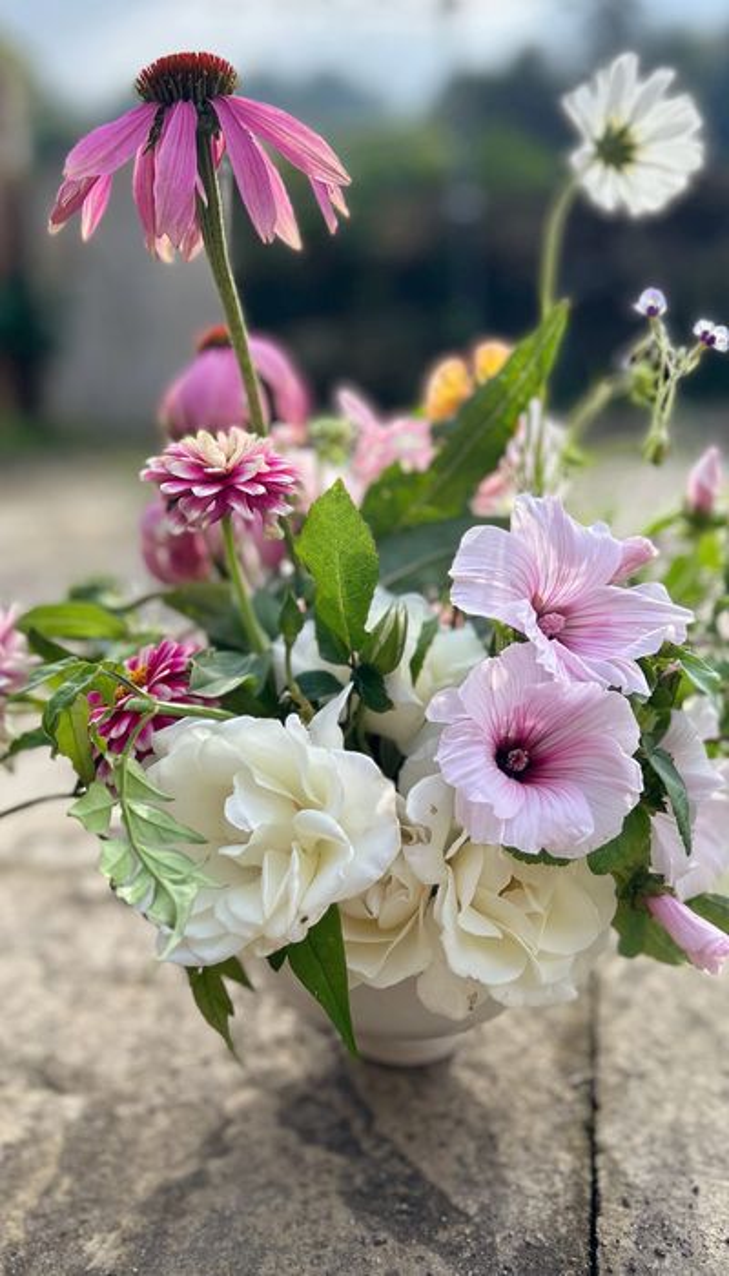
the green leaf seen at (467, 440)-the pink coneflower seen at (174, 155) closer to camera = The pink coneflower
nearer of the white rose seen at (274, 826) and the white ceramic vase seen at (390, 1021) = The white rose
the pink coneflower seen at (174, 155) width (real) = 92 millimeters
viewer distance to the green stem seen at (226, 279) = 728 millimeters
